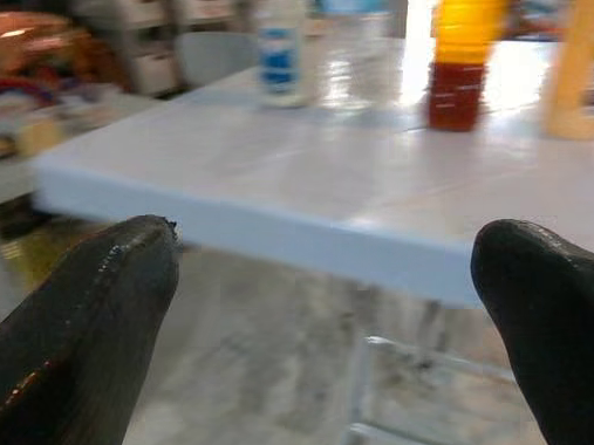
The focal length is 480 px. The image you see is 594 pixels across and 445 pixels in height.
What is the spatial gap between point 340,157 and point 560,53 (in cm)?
20.4

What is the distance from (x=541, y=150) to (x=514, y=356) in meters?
0.340

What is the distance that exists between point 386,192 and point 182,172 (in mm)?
153

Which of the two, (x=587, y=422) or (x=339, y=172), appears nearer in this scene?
(x=587, y=422)

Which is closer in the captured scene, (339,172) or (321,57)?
(339,172)

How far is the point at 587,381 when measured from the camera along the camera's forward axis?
0.070m

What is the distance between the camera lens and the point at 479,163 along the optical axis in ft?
1.199

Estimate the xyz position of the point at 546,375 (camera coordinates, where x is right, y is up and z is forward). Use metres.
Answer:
(0.042, -0.025, 0.080)

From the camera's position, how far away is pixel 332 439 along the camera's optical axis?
91.3 cm

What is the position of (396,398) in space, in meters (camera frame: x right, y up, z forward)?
(0.215, -0.383, 1.041)

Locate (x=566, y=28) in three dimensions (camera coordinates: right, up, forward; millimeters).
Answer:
(216, 156, 379)

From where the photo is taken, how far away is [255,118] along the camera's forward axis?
0.477 m

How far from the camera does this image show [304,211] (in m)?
0.296

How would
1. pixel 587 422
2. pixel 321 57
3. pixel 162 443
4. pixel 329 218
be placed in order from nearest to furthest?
1. pixel 587 422
2. pixel 329 218
3. pixel 321 57
4. pixel 162 443

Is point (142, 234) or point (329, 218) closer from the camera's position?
point (142, 234)

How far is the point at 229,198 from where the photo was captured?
1.038 feet

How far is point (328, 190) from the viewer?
327mm

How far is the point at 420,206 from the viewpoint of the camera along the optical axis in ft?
0.993

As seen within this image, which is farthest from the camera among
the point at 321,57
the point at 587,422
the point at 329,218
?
the point at 321,57

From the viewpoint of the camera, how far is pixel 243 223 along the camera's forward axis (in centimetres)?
30.6

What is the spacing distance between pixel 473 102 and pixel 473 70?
2.7cm

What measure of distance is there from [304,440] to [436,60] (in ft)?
2.630

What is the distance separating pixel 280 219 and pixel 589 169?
0.769 ft
